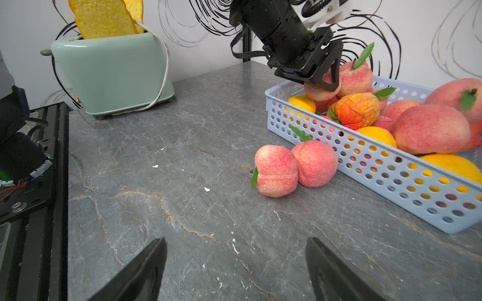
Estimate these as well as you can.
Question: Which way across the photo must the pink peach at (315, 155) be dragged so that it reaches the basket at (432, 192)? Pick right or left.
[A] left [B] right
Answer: [B]

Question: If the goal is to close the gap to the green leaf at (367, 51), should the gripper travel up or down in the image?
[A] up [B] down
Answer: [A]

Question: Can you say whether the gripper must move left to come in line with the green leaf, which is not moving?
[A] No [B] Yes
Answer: [A]

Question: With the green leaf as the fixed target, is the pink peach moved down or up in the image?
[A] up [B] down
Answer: [A]

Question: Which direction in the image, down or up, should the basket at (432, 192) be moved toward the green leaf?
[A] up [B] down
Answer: [A]

